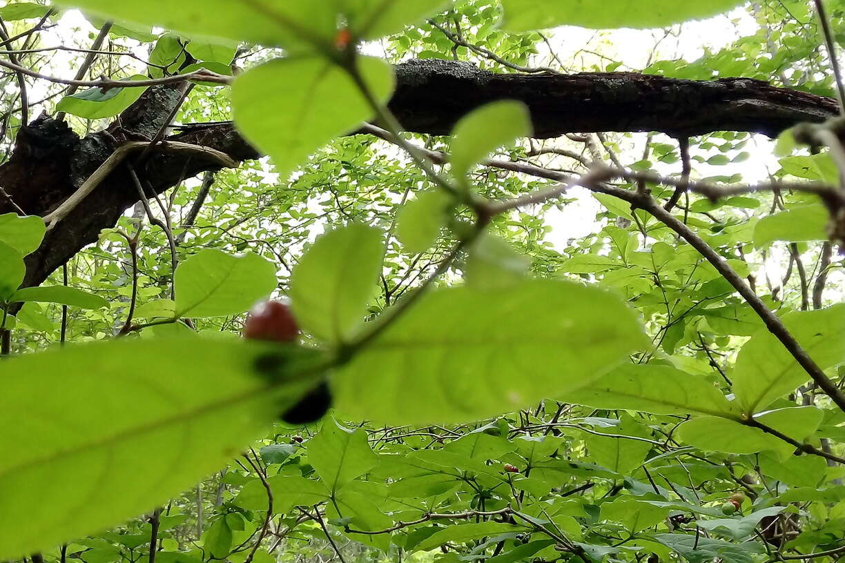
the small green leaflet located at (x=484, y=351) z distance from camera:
5.9 in
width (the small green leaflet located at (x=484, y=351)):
0.7 in
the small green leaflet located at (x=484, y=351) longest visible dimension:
1.8 in
